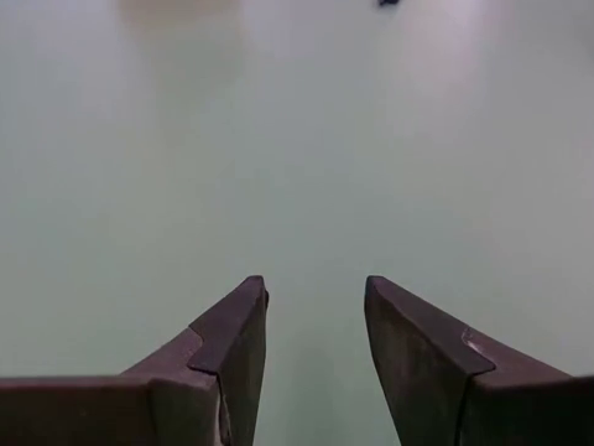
The photo places the spot at pixel 31,165 at a depth of 20.0 centimeters.
The straight-line distance between the spot at pixel 421,195 and the spot at pixel 124,154 is 14.8 centimeters.
The spot at pixel 380,404 has a depth from the camera of 11.7 centimeters.
The depth of the spot at pixel 421,195 is 17.7 centimeters.
The range from the camera to the spot at pixel 402,306 is 8.6 centimeters.
